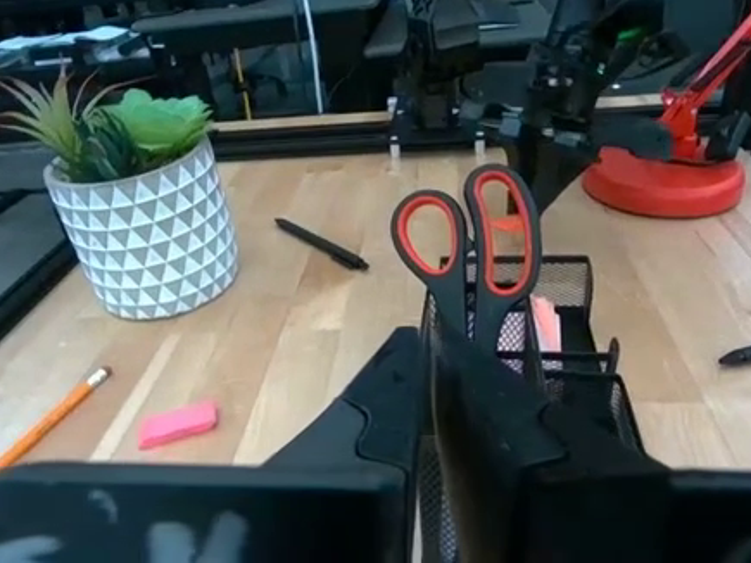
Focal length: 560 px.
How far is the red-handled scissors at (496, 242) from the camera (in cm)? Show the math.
True size ≈ 6.4 cm
Edges: (429, 287), (537, 216)
Apparent size = √((537 − 429)² + (287 − 216)²) = 129 px
Distance from the camera = focal length × true size ÷ apparent size = 560 × 6.4 ÷ 129 = 27.8 cm
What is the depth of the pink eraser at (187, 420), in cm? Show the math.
True size ≈ 5.0 cm
Edges: (139, 435), (217, 412)
Apparent size = √((217 − 139)² + (435 − 412)²) = 81 px
Distance from the camera = focal length × true size ÷ apparent size = 560 × 5.0 ÷ 81 = 34.6 cm
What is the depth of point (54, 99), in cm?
40.4
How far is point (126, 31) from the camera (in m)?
2.075
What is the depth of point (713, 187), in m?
0.510
